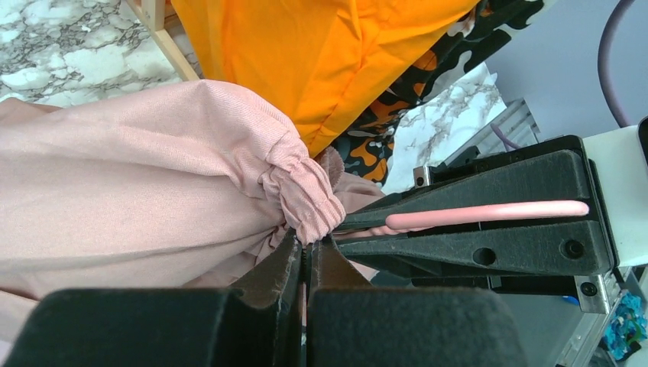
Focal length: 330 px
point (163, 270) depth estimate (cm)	17.2
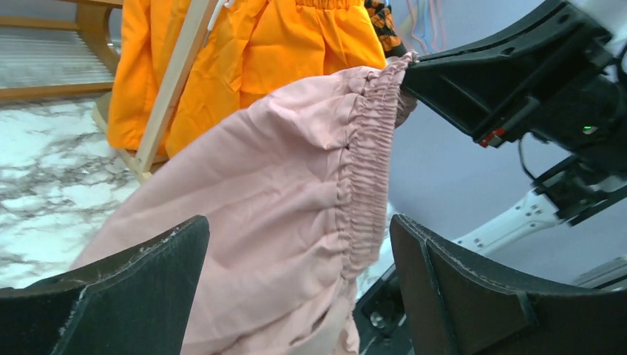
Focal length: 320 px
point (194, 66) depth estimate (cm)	37.6
